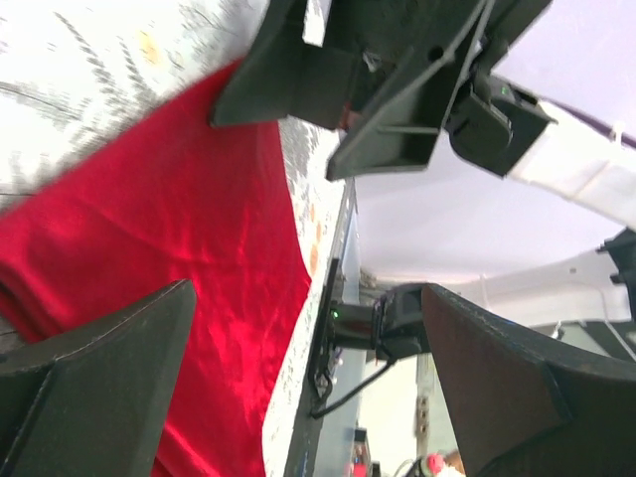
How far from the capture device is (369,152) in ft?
0.646

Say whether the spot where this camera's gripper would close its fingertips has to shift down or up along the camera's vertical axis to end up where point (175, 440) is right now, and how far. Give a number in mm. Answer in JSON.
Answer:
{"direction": "down", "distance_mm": 78}

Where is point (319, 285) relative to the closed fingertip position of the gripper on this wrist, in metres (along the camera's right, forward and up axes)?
(0.013, 0.342, -0.037)

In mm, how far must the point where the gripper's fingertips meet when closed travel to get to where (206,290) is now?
88

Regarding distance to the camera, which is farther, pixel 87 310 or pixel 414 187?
pixel 414 187

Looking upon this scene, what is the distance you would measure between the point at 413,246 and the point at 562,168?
20.11 inches

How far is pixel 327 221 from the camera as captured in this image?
0.531m

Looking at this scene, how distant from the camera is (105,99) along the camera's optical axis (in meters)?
0.145

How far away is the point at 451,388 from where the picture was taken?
11.6 cm

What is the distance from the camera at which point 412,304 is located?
1.597 ft

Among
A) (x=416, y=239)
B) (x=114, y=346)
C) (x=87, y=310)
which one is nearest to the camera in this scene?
(x=114, y=346)

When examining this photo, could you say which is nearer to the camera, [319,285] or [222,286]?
[222,286]

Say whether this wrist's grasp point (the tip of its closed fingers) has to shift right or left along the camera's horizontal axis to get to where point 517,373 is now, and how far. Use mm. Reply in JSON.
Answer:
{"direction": "right", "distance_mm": 44}

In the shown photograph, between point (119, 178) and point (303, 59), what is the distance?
0.159m

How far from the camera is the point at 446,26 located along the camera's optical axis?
0.620 feet

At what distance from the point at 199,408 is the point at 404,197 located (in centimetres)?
59.2

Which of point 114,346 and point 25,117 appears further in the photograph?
point 25,117

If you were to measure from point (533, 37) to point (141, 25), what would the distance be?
1.704 feet

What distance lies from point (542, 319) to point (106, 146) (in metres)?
0.449

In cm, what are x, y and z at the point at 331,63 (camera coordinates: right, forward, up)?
(1.4, 24.8, 11.4)

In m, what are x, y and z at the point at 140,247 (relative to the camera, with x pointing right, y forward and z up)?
(-0.072, 0.164, -0.002)

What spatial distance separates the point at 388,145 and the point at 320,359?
0.338m

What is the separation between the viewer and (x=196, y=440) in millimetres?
209

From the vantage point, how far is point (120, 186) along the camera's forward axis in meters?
0.152

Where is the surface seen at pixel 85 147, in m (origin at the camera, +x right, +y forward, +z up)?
(-0.080, 0.137, 0.034)

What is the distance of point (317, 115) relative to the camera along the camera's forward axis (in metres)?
0.266

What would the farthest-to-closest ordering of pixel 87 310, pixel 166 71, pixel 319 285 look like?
pixel 319 285
pixel 166 71
pixel 87 310
